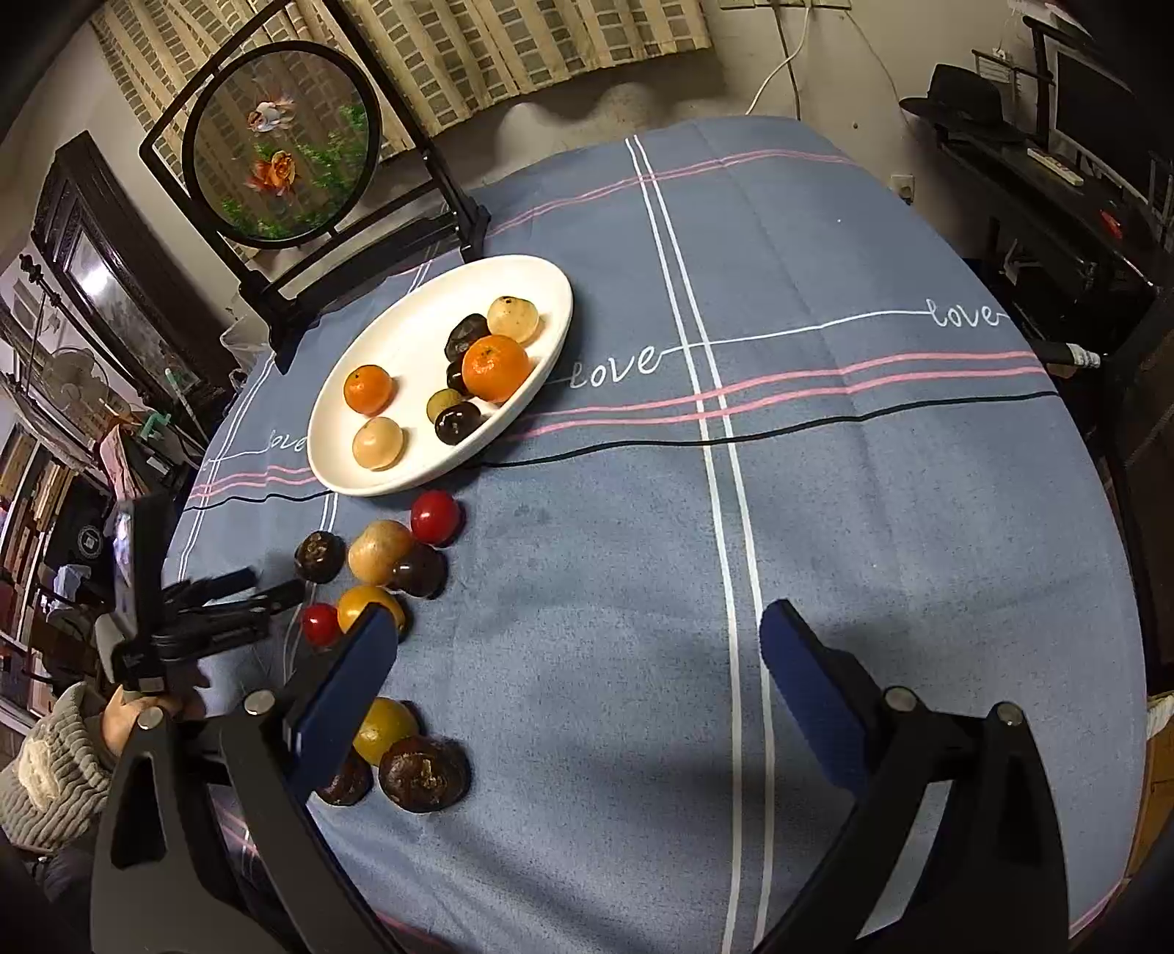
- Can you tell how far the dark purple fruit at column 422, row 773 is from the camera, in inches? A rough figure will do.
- The camera is 7 in from the dark purple fruit at column 422, row 773.
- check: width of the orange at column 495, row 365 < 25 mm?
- no
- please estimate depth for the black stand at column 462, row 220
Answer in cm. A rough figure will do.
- About 46 cm.
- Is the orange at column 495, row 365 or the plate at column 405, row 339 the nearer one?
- The orange is nearer the lens.
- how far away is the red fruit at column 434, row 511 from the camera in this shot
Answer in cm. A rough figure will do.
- That's 26 cm.
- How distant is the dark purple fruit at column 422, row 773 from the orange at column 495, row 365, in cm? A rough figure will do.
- They're about 24 cm apart.
